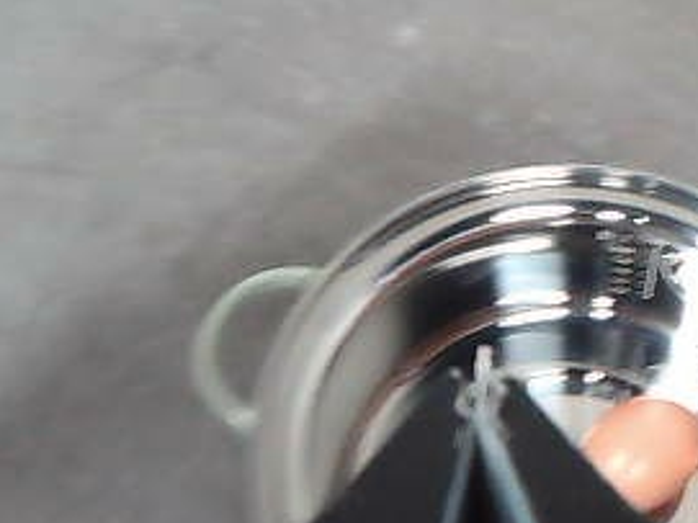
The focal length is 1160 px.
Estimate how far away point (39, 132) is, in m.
0.670
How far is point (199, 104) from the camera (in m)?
0.679
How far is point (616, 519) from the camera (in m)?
0.095
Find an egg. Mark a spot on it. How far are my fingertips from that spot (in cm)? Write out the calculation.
Where the fingertips would meet: at (488, 400), depth ≈ 13.4 cm
Egg: at (642, 444), depth ≈ 45.1 cm
Ahead = object depth - fingertip depth = 45.1 - 13.4 = 31.7 cm
Right of the fingertips ≈ 6.0 cm
Down from the fingertips ≈ 7.8 cm
Total distance = √(ahead² + right² + down²) = √(31.7² + 6.0² + 7.8²) = 33.2 cm
